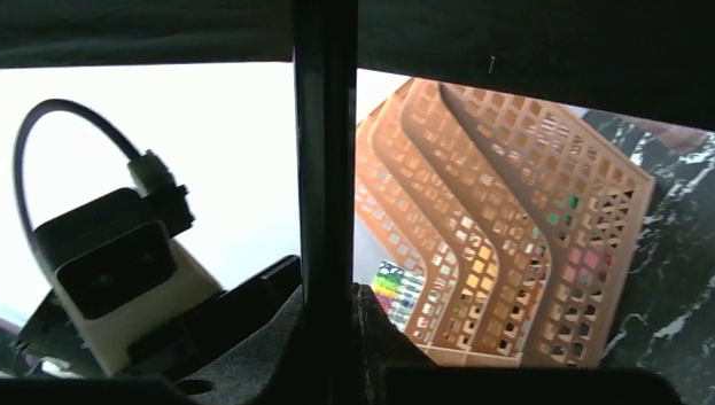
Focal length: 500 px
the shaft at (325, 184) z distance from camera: 9.9 centimetres
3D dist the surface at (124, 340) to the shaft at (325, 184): 15.4 centimetres
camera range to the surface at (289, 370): 8.3 centimetres
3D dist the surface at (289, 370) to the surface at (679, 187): 55.5 centimetres
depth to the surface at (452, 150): 54.5 centimetres
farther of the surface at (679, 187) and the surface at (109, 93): The surface at (109, 93)
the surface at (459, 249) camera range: 62.8 centimetres
